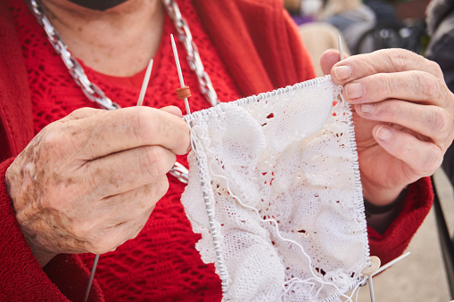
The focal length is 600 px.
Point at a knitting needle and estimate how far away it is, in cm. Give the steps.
Position in the image: (179, 71)
Endpoints: (171, 34), (188, 113)
Size in the image = sqrt((188 - 171)**2 + (113 - 34)**2) = 81 px
Real size ~ 5.2 cm
Distance from the camera = focal length * real size / size in the image = 600 * 5.2 / 81 = 38.5 cm
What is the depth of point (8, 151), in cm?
44.6
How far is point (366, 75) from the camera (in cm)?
43.1
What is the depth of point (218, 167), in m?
0.420
